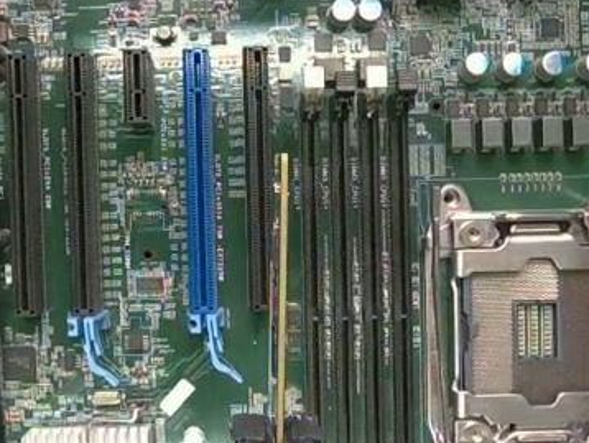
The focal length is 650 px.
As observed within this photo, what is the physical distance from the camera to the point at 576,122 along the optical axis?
0.231 metres

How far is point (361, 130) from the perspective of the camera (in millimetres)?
228

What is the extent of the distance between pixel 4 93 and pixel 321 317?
13.7 cm

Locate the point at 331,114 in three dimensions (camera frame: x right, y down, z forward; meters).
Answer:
(0.012, -0.037, 0.227)

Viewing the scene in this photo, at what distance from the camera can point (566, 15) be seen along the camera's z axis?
0.780 feet

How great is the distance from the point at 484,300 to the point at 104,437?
0.461 ft

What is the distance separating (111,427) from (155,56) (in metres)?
0.131

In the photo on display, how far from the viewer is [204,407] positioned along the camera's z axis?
227 mm

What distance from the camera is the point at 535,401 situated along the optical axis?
9.17 inches

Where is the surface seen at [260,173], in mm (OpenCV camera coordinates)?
(-12, -16, 223)

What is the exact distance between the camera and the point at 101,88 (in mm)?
224

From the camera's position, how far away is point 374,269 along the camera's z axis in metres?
0.229

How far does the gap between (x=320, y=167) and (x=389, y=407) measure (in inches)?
3.44

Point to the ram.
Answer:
(278,323)

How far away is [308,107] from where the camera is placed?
0.713 feet
